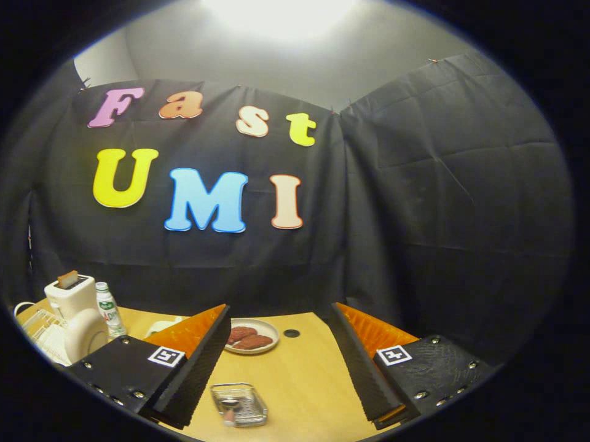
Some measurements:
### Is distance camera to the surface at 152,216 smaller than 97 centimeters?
Yes.

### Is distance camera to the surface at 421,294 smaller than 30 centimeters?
No.

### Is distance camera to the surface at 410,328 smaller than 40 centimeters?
No.

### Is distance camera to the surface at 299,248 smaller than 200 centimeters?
Yes.

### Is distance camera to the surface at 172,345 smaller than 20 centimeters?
Yes.

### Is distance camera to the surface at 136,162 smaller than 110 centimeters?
Yes.

